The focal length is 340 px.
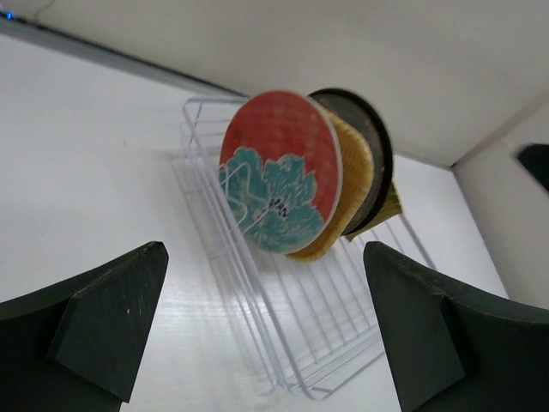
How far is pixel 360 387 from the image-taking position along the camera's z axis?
0.485m

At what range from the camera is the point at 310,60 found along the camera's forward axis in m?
0.646

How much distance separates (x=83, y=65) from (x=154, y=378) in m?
0.483

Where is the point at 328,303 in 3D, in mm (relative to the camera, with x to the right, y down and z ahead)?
(83, 147, 534)

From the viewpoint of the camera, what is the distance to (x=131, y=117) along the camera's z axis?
529mm

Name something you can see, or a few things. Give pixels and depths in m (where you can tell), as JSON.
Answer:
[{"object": "red plate", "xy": [279, 184], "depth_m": 0.437}, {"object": "orange plate", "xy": [346, 202], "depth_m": 0.414}, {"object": "dark plate", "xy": [374, 146]}]

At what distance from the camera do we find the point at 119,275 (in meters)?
0.107

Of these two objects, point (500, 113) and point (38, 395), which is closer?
point (38, 395)

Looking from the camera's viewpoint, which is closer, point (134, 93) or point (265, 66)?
point (134, 93)

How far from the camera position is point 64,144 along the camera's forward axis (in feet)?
1.485

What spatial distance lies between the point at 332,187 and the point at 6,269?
365 mm

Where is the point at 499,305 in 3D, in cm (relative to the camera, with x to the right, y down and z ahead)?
(5.0, 2.2, 7.5)

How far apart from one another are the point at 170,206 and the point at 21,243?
7.02 inches

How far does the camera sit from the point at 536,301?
0.790 meters

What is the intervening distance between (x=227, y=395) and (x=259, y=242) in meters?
0.196

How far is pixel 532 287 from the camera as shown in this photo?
80.1 centimetres

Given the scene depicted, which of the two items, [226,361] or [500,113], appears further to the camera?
[500,113]

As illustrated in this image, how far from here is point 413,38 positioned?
2.091 ft
